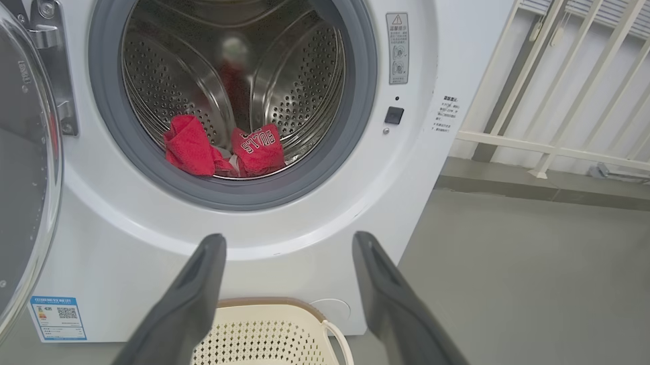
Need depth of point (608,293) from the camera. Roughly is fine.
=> The estimated depth of point (608,293) from the camera is 117cm.
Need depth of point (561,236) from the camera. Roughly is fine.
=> The estimated depth of point (561,236) from the camera is 150cm.
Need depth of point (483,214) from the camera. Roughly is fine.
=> The estimated depth of point (483,214) from the camera is 146cm.
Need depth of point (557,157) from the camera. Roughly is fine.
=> The estimated depth of point (557,157) from the camera is 177cm.
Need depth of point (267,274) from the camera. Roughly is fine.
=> The estimated depth of point (267,274) from the camera is 52cm.
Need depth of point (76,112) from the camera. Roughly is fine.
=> The estimated depth of point (76,112) from the camera is 35cm.
